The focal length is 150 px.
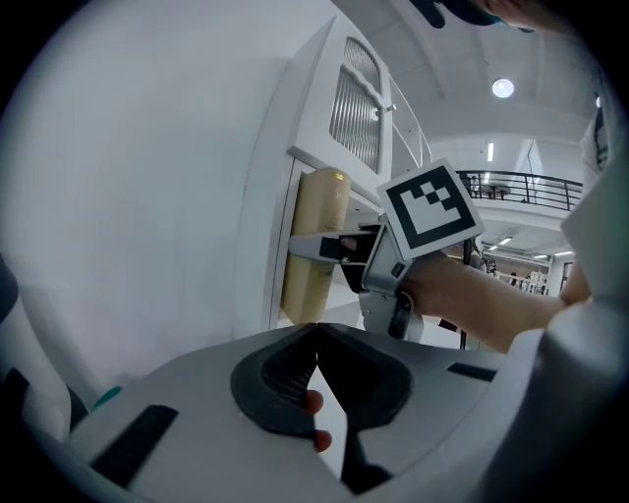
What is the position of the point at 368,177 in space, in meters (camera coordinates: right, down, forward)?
(0.115, -0.164, 0.299)

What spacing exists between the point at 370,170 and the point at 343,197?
7.03 inches

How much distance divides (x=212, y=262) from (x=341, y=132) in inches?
16.39

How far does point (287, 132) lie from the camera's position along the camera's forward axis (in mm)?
194

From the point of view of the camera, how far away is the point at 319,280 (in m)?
0.194

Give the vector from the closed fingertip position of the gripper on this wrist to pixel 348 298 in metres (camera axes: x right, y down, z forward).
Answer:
(0.073, 0.064, 0.246)

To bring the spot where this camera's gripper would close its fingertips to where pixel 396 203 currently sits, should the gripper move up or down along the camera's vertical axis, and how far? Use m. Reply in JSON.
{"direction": "up", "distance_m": 0.089}

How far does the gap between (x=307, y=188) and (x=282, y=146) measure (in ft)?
0.266

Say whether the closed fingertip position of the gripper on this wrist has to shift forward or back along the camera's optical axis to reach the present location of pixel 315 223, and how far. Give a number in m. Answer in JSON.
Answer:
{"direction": "forward", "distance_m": 0.080}

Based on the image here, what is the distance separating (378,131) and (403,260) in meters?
0.410

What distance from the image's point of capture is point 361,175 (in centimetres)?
28.3

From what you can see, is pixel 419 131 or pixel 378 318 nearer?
pixel 378 318

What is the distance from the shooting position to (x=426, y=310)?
0.113 meters

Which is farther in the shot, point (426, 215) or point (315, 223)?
point (315, 223)

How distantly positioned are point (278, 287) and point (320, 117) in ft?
0.941

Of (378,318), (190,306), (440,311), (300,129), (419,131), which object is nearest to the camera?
(440,311)

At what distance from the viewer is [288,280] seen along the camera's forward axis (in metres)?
0.217

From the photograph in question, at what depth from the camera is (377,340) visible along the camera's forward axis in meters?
0.074

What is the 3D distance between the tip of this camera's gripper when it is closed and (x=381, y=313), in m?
0.062

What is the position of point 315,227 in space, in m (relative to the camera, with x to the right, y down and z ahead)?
(0.000, -0.031, 0.190)

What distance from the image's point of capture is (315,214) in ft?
0.625

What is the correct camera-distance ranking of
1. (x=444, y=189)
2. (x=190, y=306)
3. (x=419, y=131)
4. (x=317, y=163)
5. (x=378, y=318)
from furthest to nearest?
(x=419, y=131), (x=190, y=306), (x=317, y=163), (x=378, y=318), (x=444, y=189)

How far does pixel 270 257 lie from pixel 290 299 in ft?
0.220

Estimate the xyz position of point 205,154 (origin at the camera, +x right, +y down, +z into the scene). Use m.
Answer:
(-0.272, -0.240, 0.279)

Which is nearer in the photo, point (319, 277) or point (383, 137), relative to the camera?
point (319, 277)

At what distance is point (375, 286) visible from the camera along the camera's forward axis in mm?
115

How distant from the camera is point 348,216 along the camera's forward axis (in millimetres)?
450
